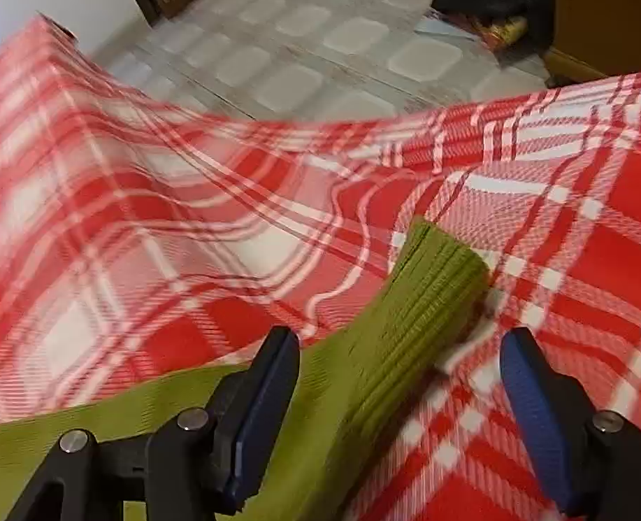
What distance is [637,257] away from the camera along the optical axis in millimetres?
120

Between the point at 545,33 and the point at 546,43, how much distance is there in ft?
0.101

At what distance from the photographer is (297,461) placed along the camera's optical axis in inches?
5.30

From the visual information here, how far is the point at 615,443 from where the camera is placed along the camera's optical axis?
2.45 inches

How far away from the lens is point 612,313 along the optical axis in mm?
115

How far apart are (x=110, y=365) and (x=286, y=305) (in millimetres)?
101

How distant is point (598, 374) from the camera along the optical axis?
0.353 feet

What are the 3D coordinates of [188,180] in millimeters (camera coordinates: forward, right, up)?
(334, -109, 62)

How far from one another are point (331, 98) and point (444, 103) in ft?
1.067

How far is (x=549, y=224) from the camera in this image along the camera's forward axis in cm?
14.6

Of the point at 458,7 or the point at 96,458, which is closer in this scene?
the point at 96,458

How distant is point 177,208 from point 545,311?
0.807 feet

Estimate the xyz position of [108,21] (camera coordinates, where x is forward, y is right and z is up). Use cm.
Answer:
(175.9, -114.3, 115.8)

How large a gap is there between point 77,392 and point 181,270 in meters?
0.093

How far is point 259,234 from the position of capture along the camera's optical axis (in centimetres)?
28.1

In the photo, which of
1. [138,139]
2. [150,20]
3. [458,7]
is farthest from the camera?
[150,20]

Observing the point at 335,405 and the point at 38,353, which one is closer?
the point at 335,405

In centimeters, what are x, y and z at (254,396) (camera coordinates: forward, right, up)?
(9.3, -1.6, -3.0)

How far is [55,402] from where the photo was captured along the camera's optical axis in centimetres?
20.3

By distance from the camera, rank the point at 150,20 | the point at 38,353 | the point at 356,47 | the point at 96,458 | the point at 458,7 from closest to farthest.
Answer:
the point at 96,458 < the point at 38,353 < the point at 458,7 < the point at 356,47 < the point at 150,20

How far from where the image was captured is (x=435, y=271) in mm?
146

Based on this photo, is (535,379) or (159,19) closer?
(535,379)

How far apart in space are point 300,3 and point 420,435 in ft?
5.762
